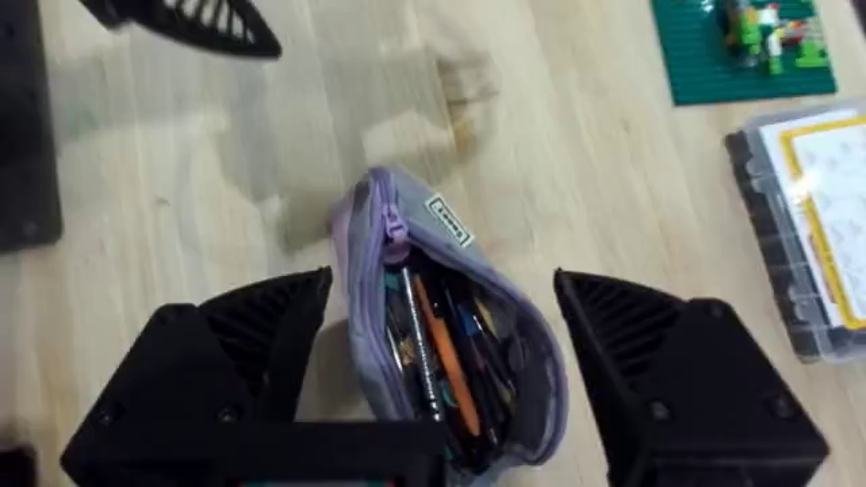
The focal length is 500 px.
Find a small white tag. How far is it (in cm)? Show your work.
Position in the image: (437, 207)
Opposite edges: (430, 197), (468, 243)
Size in pixels = √((468 − 430)² + (243 − 197)²) = 60 px
Physical size ≈ 3.9 cm
Distance = focal length × physical size / size in pixels = 500 × 3.9 / 60 = 32.5 cm
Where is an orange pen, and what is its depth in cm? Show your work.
Position in the image: (443, 342)
Opposite edges: (418, 276), (478, 434)
Size in pixels = √((478 − 418)² + (434 − 276)²) = 169 px
Physical size ≈ 11.3 cm
Distance = focal length × physical size / size in pixels = 500 × 11.3 / 169 = 33.4 cm
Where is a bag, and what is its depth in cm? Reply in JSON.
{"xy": [393, 217], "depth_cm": 28.3}
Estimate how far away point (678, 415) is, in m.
0.105
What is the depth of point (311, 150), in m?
0.379
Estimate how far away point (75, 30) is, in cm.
37.3
